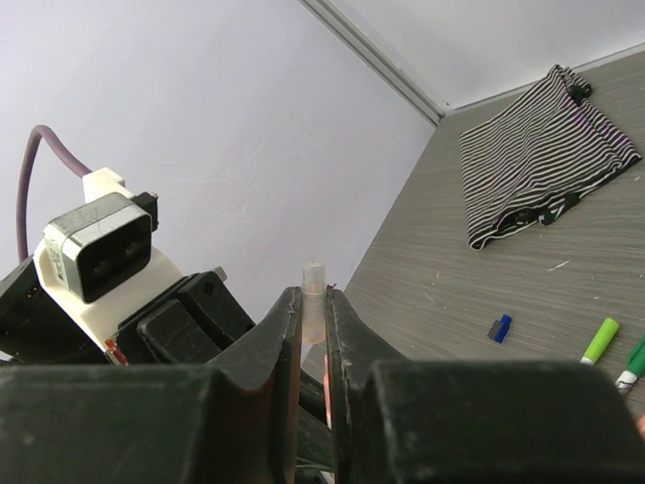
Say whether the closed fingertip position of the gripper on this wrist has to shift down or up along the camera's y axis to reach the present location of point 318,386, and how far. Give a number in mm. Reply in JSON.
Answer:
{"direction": "down", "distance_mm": 53}

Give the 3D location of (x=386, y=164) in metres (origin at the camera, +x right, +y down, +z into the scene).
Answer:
(0.158, -0.186, 0.900)

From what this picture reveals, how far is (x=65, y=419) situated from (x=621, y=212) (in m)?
0.522

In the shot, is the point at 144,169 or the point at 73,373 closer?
the point at 73,373

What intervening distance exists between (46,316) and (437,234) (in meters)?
0.570

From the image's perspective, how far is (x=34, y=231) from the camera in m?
0.657

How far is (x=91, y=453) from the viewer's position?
0.030m

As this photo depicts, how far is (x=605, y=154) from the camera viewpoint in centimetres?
46.3

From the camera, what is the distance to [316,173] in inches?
33.08

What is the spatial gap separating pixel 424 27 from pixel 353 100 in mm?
199

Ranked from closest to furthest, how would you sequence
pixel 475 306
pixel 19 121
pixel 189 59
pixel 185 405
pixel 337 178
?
pixel 185 405, pixel 475 306, pixel 19 121, pixel 189 59, pixel 337 178

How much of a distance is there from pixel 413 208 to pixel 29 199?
678 mm

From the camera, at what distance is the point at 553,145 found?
21.20 inches

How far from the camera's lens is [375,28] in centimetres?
80.3

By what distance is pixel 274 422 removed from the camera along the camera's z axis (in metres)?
0.059

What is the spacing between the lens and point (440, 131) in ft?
2.805

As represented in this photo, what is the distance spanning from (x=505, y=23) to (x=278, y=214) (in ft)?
1.690

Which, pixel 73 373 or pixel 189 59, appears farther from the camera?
pixel 189 59

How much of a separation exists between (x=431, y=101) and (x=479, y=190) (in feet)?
1.216

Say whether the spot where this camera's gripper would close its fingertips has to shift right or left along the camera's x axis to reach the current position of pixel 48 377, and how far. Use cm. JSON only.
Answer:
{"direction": "left", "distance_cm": 2.1}

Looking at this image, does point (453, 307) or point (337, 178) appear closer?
point (453, 307)

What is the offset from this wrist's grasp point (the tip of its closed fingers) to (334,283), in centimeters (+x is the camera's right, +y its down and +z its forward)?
(3.9, 6.4, 72.3)

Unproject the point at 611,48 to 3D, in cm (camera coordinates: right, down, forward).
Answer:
(42.5, -28.6, 56.7)

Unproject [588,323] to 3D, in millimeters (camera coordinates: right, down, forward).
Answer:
(266, 75, 385)

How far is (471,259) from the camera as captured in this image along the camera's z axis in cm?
56.6

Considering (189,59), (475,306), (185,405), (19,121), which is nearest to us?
(185,405)

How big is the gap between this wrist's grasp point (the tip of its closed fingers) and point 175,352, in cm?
8.5
